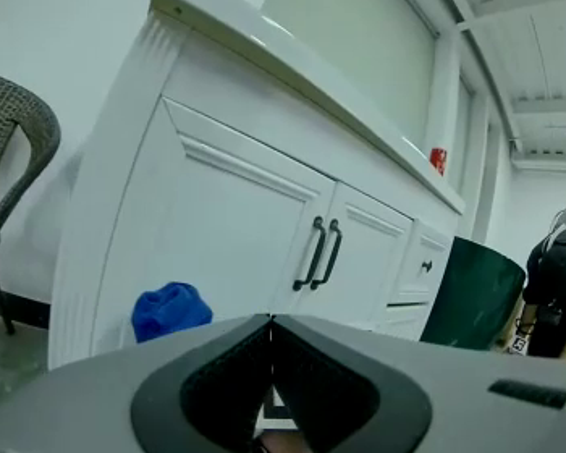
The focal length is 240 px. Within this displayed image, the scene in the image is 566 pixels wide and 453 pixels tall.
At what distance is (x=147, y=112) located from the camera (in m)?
0.22

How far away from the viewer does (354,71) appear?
1170mm

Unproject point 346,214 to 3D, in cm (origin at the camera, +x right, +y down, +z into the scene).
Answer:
(11.4, -2.0, 42.8)

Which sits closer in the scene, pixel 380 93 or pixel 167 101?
pixel 167 101

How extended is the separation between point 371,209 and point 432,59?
209.9 centimetres

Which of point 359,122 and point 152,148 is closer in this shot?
point 152,148

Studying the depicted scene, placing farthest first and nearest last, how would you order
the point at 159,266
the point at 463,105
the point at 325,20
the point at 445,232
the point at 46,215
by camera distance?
the point at 463,105
the point at 325,20
the point at 445,232
the point at 46,215
the point at 159,266

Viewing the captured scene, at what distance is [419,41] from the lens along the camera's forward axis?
58.07 inches

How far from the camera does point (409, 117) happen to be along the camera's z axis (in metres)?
1.51

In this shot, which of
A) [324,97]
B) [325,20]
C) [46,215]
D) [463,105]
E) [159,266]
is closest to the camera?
[159,266]

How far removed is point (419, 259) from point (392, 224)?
0.667ft

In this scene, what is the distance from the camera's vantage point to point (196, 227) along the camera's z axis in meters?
0.29

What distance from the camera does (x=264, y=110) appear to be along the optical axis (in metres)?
0.30

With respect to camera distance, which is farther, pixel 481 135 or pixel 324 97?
pixel 481 135

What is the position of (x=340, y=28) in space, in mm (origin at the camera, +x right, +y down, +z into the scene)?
(328, -1073, 1062)

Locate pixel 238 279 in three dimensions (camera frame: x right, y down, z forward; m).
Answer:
(-0.061, 0.074, 0.337)

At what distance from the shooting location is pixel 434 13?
1397 millimetres

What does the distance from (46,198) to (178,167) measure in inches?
24.90

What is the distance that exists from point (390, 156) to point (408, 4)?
199.6 cm

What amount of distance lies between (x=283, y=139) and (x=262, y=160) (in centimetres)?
4.4

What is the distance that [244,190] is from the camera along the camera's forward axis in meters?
0.31

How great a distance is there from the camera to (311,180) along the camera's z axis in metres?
0.36

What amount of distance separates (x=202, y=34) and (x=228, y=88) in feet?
0.24
